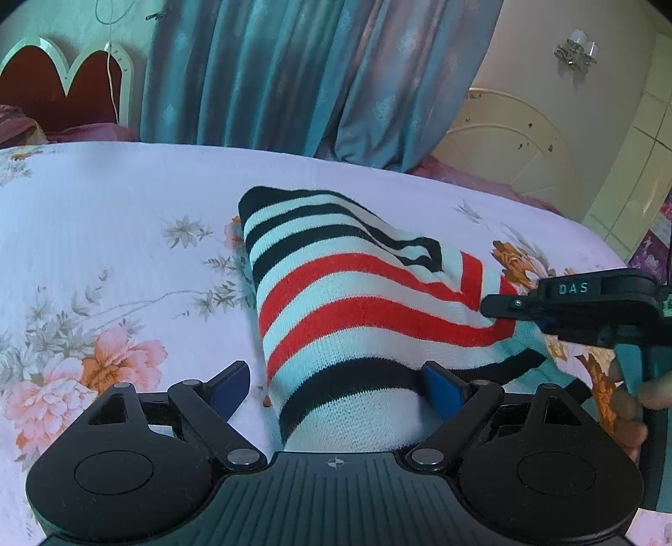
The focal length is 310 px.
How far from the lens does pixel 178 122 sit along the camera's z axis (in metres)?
1.128

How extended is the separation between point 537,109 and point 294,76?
1.402m

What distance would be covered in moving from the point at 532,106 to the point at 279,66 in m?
1.421

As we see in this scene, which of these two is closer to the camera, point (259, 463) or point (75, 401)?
point (259, 463)

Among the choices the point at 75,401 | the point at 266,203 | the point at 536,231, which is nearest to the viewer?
the point at 75,401

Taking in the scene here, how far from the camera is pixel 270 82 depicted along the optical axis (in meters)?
1.101

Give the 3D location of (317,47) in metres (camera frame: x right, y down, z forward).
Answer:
(-0.080, -1.049, 1.053)

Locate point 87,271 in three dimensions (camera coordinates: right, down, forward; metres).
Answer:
(-0.199, -0.016, 0.194)

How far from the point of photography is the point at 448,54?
3.429 feet

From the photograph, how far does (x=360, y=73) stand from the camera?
1099 mm

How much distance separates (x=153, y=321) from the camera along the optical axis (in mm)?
186

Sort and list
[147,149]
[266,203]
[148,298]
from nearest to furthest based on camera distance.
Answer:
1. [148,298]
2. [266,203]
3. [147,149]

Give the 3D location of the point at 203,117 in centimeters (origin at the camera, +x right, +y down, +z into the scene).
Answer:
(-58.3, -76.6, 114.6)

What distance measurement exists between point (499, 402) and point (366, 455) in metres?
0.048

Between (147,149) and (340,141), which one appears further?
(340,141)

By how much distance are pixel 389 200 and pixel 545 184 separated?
1.989 metres

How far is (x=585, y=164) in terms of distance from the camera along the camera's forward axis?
1.631 metres

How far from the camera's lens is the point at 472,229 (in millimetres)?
425

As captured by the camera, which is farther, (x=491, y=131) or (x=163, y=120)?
(x=491, y=131)

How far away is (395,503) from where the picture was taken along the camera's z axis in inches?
1.89

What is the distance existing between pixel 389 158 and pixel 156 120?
1111 millimetres

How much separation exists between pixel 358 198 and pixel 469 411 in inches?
13.58

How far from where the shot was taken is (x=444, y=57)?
1054 mm
